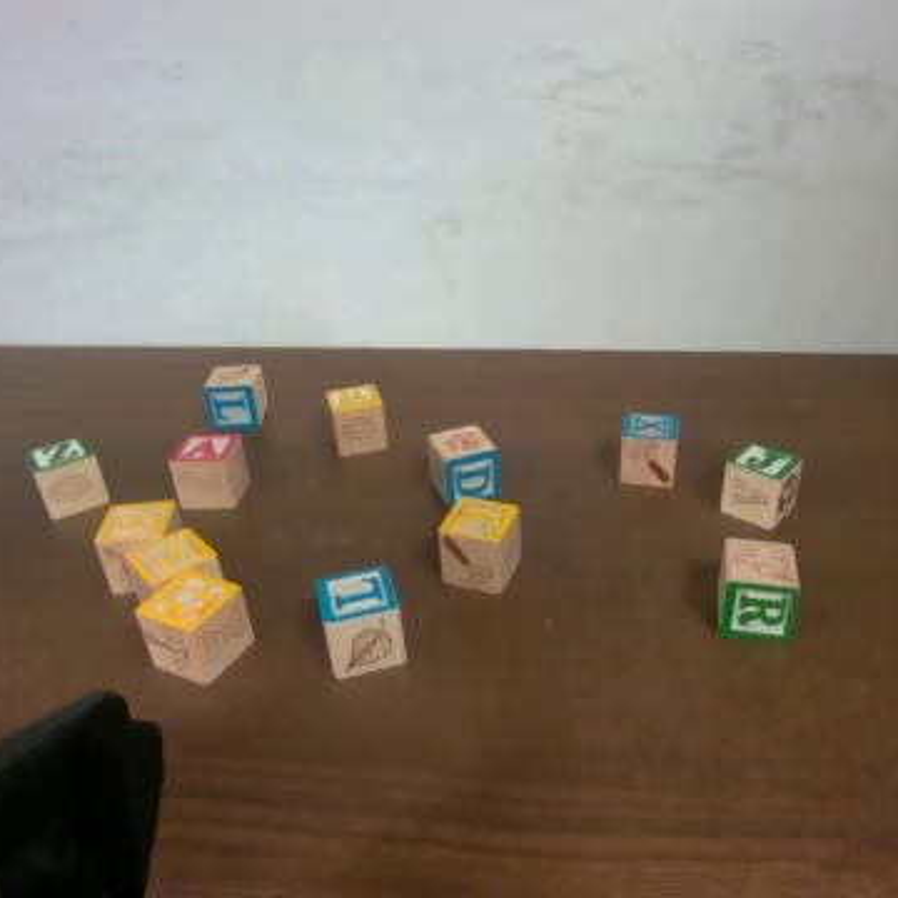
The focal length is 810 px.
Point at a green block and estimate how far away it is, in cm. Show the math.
Position in the image: (759, 609)
Endpoints: (723, 608), (800, 615)
Size in pixels = √((800 - 723)² + (615 - 608)²) = 77 px
Real size ≈ 3.2 cm
Depth = focal length × real size / size in pixels = 810 × 3.2 / 77 = 33.7 cm
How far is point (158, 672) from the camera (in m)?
0.334
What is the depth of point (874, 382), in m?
0.579
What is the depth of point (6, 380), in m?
0.589
